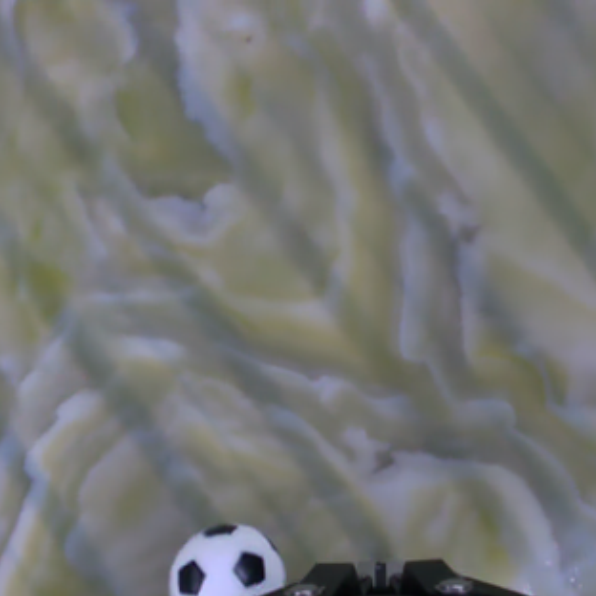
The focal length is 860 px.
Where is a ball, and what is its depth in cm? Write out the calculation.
Location: (228, 570)
Endpoints: (171, 586), (274, 546)
Size in the image = sqrt((274 - 171)**2 + (586 - 546)**2) = 110 px
True size ~ 3.3 cm
Depth = focal length * true size / size in the image = 860 * 3.3 / 110 = 25.8 cm
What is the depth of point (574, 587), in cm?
28.9
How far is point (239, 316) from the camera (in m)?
0.292
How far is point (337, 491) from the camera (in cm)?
29.0
